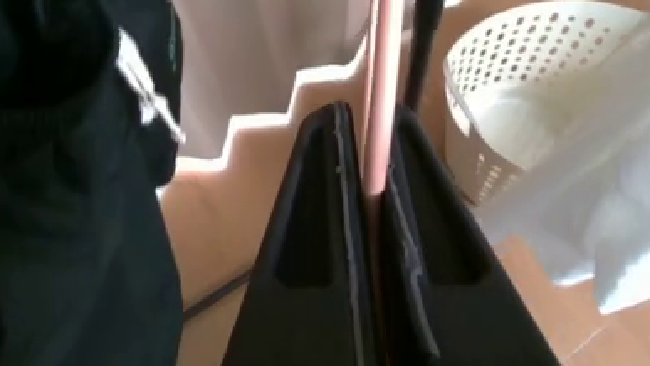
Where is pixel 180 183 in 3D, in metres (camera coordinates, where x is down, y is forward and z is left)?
(0.001, 1.314, 0.345)

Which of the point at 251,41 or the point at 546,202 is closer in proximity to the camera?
the point at 546,202

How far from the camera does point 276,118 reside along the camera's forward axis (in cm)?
137.2

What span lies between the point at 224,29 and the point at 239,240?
0.481 meters

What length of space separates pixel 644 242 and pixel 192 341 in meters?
0.963

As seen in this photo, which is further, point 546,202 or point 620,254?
point 546,202

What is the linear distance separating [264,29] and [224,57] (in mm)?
123

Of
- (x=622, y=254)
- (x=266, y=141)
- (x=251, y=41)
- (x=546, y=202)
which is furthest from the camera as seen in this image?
(x=266, y=141)

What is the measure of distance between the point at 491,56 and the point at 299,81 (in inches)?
18.40

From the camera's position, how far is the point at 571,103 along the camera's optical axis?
1268 millimetres

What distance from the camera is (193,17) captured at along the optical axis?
98.9cm

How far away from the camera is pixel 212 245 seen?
4.137 feet

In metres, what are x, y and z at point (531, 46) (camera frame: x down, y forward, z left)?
(-0.301, 1.194, -0.451)

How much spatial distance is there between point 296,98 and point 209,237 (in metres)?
0.407

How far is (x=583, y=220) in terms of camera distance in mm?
496

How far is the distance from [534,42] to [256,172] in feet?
2.279

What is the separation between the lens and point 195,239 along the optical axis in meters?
1.267

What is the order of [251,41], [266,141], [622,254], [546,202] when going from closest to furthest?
[622,254] < [546,202] < [251,41] < [266,141]

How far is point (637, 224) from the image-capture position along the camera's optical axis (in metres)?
0.433

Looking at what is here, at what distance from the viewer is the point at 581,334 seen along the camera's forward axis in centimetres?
115.6

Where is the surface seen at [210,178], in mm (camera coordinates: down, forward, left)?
(-12, 1321, 274)

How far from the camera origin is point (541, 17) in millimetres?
1123

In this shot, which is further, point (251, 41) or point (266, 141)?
point (266, 141)
